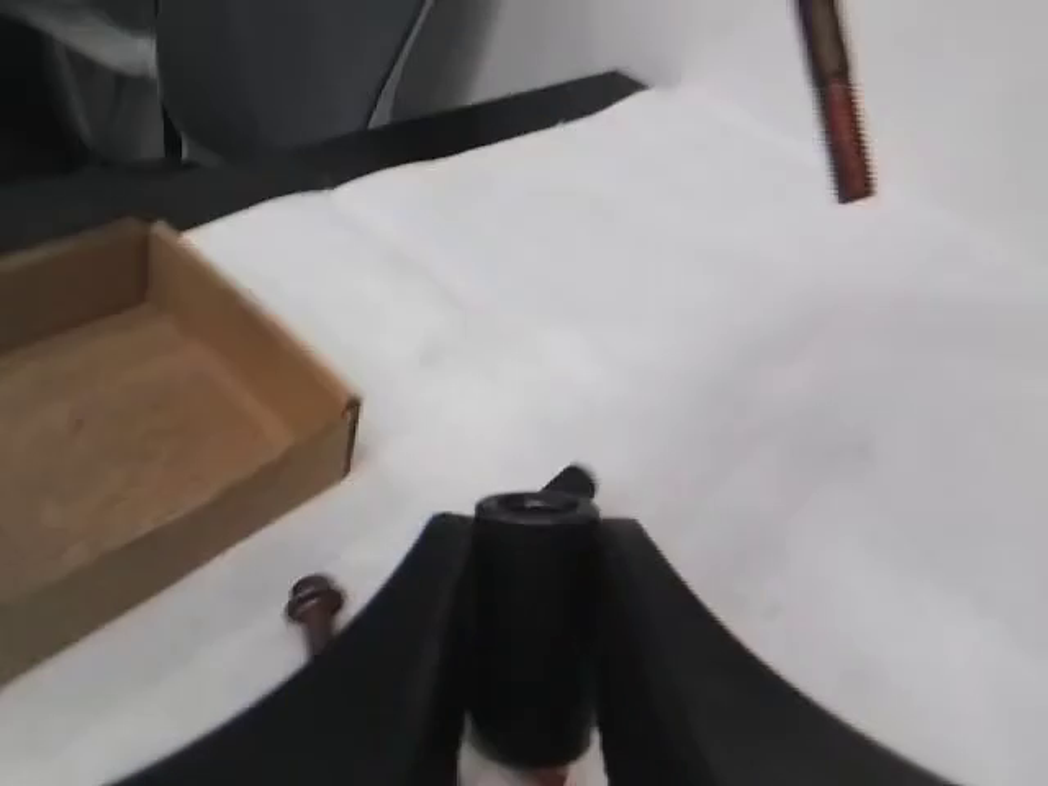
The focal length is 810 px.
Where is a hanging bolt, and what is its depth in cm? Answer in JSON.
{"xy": [835, 115], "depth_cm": 18.2}
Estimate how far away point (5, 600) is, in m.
0.236
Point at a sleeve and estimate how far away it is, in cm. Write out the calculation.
Pixel: (533, 629)
Edges: (474, 618), (596, 618)
Apparent size = 596 - 474 = 122 px
Real size ~ 1.6 cm
Distance from the camera = focal length * real size / apparent size = 810 * 1.6 / 122 = 10.6 cm
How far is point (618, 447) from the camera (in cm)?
38.0
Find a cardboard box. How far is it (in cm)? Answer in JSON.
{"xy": [215, 510], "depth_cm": 28.3}
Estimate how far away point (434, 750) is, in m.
0.079
